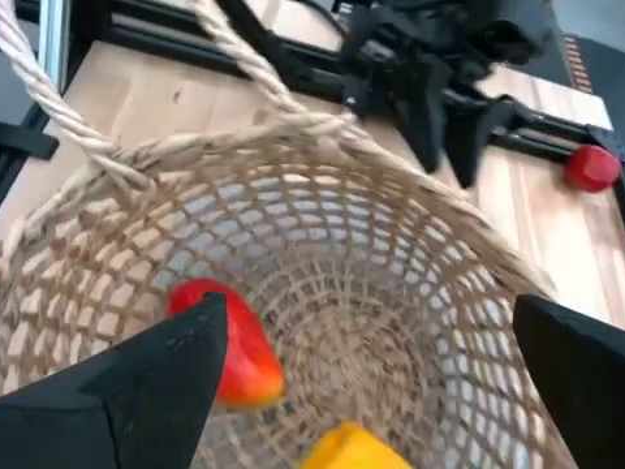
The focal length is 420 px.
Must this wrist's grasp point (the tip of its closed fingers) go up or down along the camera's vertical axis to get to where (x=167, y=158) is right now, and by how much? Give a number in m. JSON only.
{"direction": "up", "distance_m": 0.059}

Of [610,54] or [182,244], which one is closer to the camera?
[182,244]

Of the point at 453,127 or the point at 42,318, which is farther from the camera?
the point at 453,127

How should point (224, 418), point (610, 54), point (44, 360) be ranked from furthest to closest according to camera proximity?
point (610, 54)
point (224, 418)
point (44, 360)

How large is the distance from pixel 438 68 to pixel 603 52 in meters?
3.020

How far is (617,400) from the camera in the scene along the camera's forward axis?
69mm

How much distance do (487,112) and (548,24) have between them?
0.074 metres

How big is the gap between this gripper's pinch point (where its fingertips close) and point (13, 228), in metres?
0.184

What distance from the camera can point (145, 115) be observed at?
1.552ft

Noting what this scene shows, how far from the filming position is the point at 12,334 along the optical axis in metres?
0.227

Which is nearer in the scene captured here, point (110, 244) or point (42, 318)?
point (42, 318)

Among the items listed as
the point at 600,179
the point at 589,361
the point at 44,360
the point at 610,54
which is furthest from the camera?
the point at 610,54

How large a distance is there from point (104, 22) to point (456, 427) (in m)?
0.560

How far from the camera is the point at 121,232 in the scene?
11.73 inches

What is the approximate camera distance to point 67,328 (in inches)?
10.95

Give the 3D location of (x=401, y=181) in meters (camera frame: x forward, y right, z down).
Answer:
(0.222, 0.048, -0.028)

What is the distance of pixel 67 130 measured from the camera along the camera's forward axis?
193mm

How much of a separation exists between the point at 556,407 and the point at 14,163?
0.474 meters

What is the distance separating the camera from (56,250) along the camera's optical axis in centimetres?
24.1

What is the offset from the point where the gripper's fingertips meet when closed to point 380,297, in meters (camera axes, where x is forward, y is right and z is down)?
(0.304, 0.051, 0.043)

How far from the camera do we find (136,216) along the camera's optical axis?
0.968 ft

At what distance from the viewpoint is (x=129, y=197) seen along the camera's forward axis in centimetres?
23.8

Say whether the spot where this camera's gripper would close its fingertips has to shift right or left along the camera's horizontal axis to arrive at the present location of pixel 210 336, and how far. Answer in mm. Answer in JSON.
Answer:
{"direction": "left", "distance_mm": 39}

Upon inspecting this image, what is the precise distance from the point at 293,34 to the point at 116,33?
22.4 cm

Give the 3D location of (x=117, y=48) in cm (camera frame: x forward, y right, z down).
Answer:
(50.6, -22.7, -21.7)

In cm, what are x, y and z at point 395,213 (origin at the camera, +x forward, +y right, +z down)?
(35.5, 7.1, -1.8)

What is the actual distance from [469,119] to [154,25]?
0.400 metres
